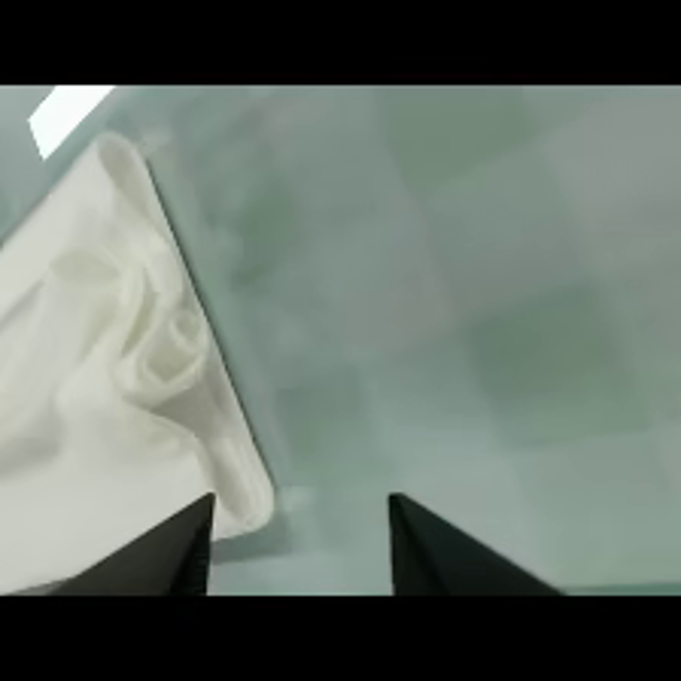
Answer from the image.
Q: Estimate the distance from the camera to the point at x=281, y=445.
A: about 271 mm
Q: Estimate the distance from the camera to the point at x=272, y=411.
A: about 269 mm
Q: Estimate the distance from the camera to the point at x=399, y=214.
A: about 219 mm
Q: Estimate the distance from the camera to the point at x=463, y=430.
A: about 222 mm
